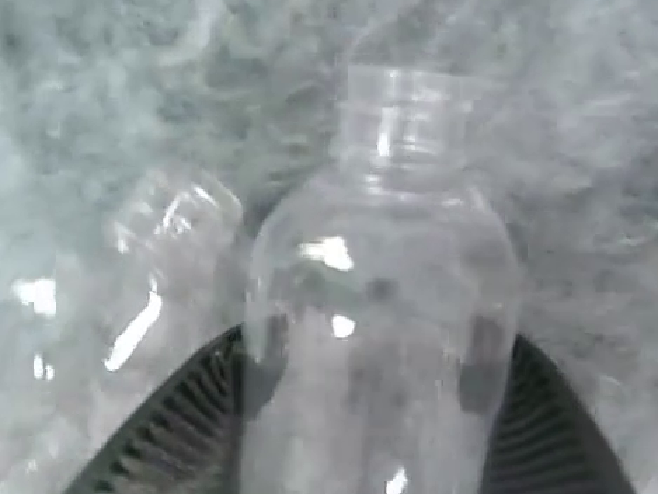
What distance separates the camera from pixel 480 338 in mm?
124

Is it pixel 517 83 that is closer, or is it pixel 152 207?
pixel 517 83

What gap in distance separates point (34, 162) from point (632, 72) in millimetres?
125

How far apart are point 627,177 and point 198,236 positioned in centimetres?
8.9

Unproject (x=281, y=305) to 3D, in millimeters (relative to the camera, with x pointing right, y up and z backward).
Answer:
(-9, -12, -127)

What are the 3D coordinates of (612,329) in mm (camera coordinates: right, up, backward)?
(58, -17, -125)

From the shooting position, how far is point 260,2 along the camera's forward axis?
12.7 cm

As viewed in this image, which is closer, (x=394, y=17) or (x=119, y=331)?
(x=394, y=17)

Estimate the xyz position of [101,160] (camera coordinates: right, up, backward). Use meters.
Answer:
(-0.049, 0.019, -0.141)

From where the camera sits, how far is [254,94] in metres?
0.131

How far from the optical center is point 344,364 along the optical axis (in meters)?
0.129

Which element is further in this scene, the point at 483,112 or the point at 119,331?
the point at 119,331

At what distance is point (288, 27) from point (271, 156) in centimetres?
2.6

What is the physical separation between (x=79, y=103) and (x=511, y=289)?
0.323 ft

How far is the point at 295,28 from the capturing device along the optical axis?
0.415ft

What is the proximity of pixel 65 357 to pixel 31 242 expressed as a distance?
2.8cm

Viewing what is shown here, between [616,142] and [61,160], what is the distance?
0.116 meters

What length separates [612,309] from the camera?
0.124 metres

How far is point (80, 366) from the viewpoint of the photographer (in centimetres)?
15.3

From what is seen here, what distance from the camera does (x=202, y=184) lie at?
13.7 cm

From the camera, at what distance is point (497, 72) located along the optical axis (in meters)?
0.120
